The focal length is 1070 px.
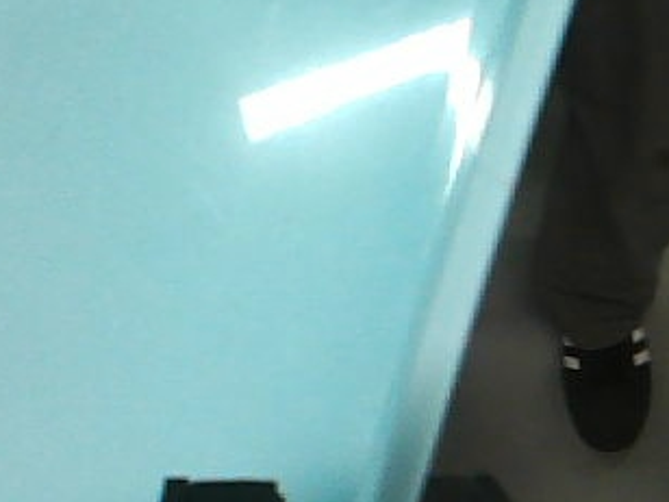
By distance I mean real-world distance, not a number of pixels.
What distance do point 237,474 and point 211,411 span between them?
0.039 feet

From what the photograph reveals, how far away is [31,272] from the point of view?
0.191m

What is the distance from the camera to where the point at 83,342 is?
0.622 feet

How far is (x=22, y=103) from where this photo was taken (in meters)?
0.194

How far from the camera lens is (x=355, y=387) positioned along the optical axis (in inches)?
7.23

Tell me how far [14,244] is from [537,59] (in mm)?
113

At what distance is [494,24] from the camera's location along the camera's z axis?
18.6 cm

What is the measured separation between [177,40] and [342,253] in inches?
1.94

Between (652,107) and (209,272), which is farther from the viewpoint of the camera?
(652,107)

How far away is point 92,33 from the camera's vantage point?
19.5cm

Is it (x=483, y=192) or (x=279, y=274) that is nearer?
(x=483, y=192)

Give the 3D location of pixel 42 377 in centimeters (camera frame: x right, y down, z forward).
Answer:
(-5.2, 2.2, 18.9)

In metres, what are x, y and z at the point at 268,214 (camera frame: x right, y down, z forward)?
(-0.012, -0.007, 0.189)

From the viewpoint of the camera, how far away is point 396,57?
18.8 cm

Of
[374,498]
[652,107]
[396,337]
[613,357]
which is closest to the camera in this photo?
[374,498]

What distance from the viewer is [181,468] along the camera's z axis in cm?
18.7

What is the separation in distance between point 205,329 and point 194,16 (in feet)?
0.186

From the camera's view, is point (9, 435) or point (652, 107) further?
point (652, 107)

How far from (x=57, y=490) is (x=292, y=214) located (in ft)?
0.208

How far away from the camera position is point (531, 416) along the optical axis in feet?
4.242

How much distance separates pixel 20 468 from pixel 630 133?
792 millimetres

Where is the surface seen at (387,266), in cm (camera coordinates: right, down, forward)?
(0.9, 0.3, 18.6)

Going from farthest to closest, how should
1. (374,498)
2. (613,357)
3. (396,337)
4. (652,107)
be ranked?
(613,357) > (652,107) > (396,337) > (374,498)
